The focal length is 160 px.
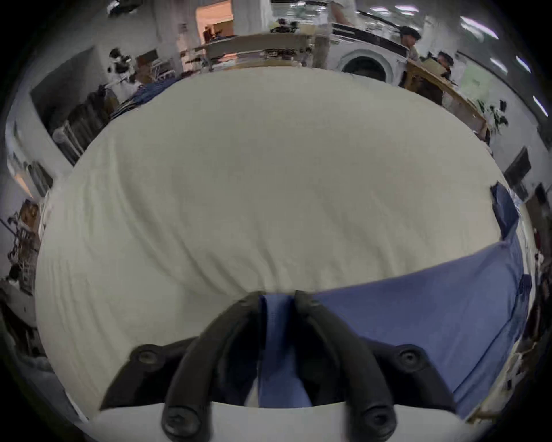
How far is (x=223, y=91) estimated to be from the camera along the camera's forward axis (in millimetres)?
288

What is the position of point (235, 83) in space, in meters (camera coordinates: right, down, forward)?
(-0.109, -0.366, 0.323)

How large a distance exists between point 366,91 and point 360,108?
0.18m

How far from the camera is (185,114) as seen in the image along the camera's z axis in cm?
23.8

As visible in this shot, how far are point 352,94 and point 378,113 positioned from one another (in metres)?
0.10

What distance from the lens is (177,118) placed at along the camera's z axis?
234 millimetres

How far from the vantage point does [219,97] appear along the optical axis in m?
0.27

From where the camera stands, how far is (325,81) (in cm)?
32.5

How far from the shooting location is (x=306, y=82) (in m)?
0.31

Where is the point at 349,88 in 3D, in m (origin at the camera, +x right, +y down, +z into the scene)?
(0.190, -0.345, 0.305)

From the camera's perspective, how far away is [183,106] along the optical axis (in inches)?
10.36

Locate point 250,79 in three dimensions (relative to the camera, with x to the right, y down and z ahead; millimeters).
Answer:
(-69, -383, 331)

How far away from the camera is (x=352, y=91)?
0.956ft

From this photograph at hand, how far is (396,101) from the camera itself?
0.974 ft
